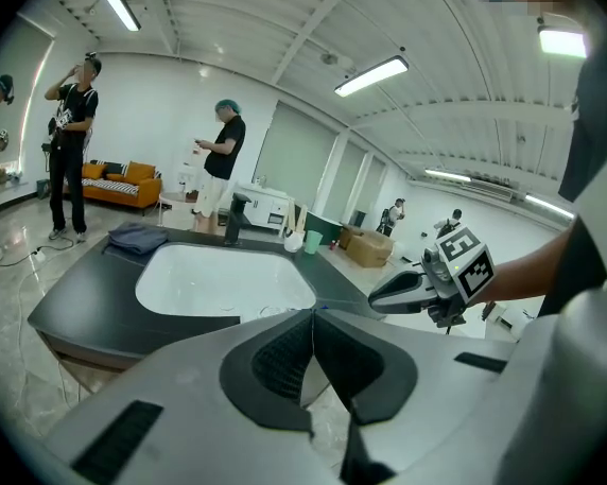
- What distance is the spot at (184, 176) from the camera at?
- 2.1 metres
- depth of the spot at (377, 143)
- 3.4 metres
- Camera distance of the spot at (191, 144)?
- 2.1 metres
